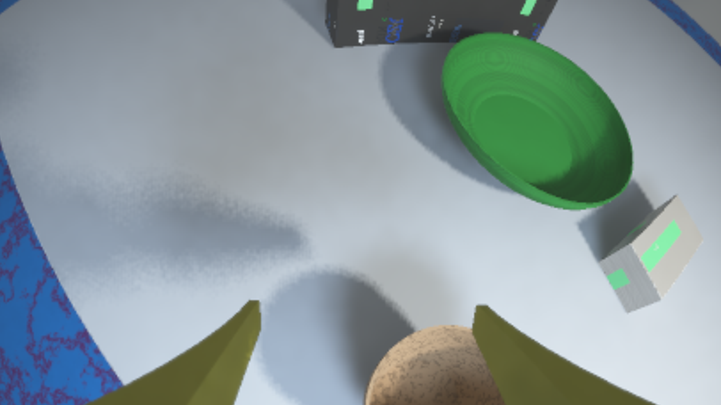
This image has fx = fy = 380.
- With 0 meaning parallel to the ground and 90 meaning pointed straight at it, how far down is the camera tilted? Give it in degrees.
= 61
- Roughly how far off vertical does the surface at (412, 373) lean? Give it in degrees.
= 90
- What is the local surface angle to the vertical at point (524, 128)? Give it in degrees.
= 90
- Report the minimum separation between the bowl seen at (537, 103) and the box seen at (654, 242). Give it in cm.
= 3.4
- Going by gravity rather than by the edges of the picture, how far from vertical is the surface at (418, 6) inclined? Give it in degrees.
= 0
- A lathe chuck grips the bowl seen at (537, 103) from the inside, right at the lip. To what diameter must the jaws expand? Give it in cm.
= 17.3
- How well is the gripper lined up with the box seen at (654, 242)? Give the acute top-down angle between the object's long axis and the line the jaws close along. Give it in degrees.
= 30
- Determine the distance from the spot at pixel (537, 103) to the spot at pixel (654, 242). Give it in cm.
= 16.5
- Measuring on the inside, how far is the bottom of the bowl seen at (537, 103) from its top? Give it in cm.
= 4.2
